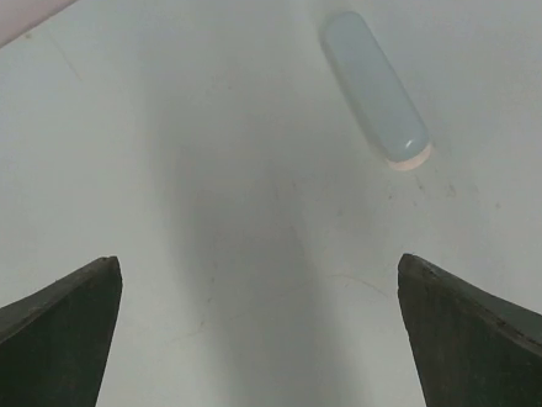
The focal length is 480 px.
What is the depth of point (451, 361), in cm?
10.7
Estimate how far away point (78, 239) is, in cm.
39.7
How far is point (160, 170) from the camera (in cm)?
37.4
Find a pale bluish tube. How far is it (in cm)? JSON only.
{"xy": [393, 125], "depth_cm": 30.2}
